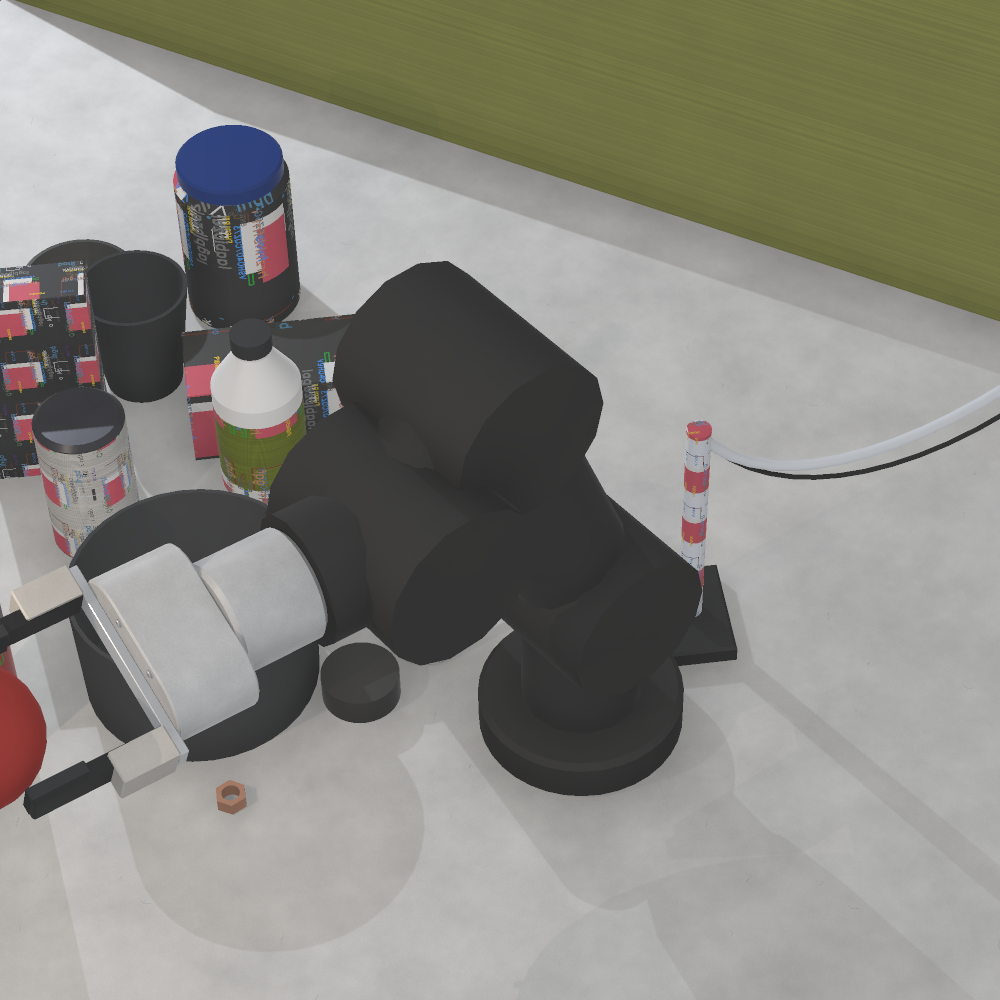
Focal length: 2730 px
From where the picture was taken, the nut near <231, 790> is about one hundred eighty-five centimetres away.
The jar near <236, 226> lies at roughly two hundred seven centimetres from the camera.
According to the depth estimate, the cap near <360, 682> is one hundred eighty-nine centimetres from the camera.
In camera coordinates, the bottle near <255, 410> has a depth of one hundred ninety-four centimetres.
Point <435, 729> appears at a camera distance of one hundred eighty-nine centimetres.
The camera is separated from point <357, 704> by one hundred eighty-eight centimetres.
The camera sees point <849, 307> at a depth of two hundred seventeen centimetres.
